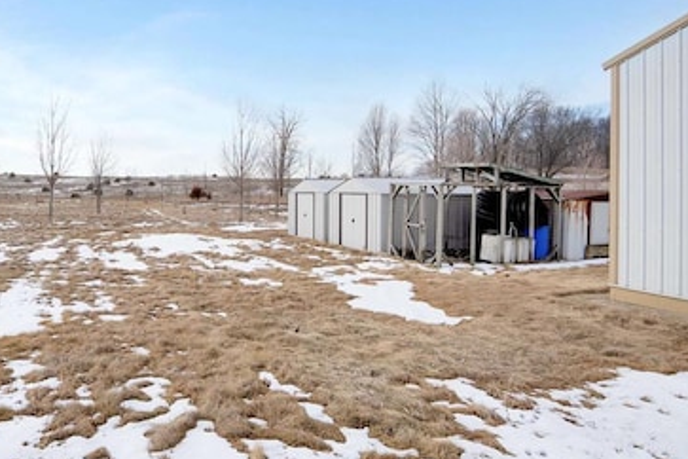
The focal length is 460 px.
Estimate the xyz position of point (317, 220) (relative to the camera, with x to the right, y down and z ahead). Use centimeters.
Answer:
(-125, -37, 1917)

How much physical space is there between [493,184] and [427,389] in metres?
10.8

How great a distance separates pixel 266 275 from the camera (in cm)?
1126

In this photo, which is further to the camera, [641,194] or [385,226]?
[385,226]

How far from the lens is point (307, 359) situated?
5648 millimetres

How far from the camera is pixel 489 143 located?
45.3m

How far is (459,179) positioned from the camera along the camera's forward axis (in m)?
17.4

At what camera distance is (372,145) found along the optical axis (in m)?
48.0

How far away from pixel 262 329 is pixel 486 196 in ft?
40.6

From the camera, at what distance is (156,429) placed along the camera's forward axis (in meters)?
3.76

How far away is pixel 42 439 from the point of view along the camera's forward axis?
3474 mm

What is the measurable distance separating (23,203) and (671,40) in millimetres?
37585

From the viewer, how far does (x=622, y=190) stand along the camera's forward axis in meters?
9.43

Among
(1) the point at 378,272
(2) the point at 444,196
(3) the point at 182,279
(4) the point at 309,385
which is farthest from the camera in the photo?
(2) the point at 444,196

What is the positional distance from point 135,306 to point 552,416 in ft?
20.6

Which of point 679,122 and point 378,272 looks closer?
point 679,122

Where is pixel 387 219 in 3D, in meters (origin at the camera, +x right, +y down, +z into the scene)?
(1.35, -0.38, 16.17)

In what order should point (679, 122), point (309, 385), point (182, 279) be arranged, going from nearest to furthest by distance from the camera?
1. point (309, 385)
2. point (679, 122)
3. point (182, 279)

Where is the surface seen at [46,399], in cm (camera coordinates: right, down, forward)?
(-284, 162, 412)

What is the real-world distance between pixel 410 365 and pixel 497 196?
1268cm

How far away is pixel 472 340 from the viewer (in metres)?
6.84

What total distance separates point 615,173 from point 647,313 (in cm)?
278

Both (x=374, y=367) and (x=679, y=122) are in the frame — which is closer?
(x=374, y=367)
